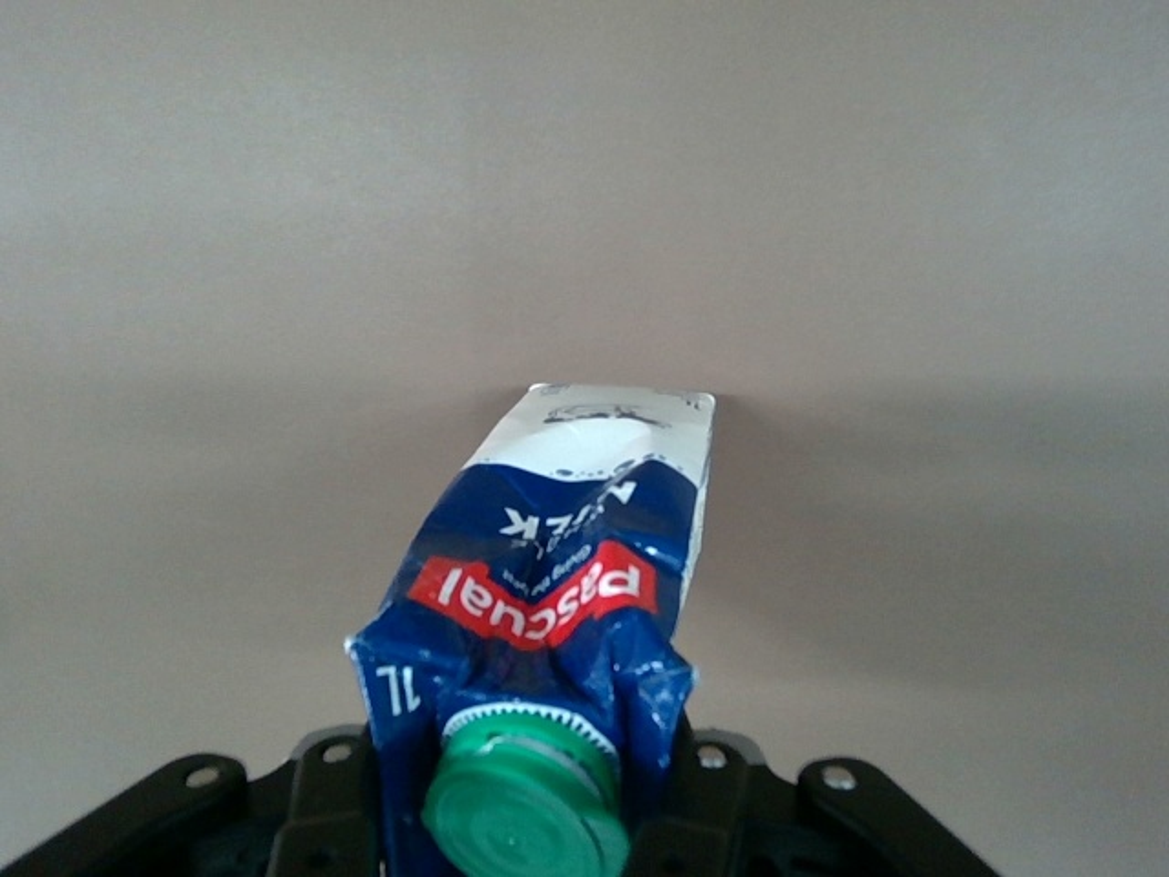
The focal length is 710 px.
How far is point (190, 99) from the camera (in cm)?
31.1
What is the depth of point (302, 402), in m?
0.34
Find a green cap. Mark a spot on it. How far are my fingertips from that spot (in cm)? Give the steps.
Where the fingertips would meet: pixel (542, 698), depth: about 16.4 cm
Green cap: pixel (521, 799), depth: about 10.2 cm
Ahead = object depth - fingertip depth = 10.2 - 16.4 = -6.2 cm
Right of the fingertips: about 0.1 cm
Down from the fingertips: about -0.8 cm
Distance = sqrt(ahead^2 + right^2 + down^2) = sqrt((-6.2)^2 + 0.1^2 + (-0.8)^2) = 6.3 cm
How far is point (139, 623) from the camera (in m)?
0.38
